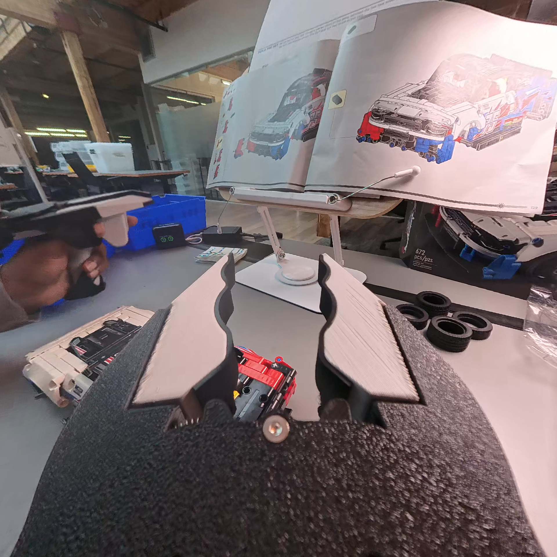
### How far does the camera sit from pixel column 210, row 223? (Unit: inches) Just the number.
142.4

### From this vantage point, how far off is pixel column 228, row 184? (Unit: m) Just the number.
0.403

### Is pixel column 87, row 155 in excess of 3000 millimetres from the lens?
yes

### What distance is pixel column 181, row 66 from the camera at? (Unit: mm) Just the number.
4464

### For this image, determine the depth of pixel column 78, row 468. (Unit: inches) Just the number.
1.9

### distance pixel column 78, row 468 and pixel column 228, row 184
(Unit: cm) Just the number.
41.0

